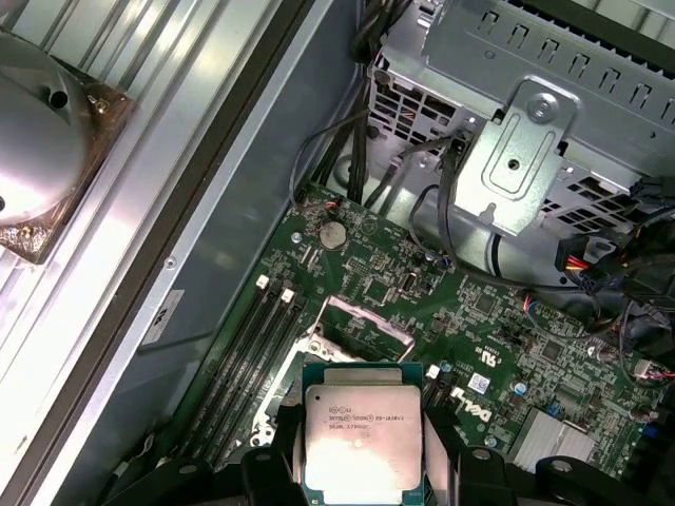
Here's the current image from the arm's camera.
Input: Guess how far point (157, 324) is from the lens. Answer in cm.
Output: About 20.0 cm.
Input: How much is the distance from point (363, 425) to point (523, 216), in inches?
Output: About 5.9 in.
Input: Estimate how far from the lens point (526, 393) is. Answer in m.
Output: About 0.300 m.
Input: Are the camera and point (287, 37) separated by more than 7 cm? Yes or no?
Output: Yes.
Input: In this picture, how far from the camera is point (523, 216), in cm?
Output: About 22.9 cm.
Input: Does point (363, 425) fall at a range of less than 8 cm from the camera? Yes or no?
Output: No.
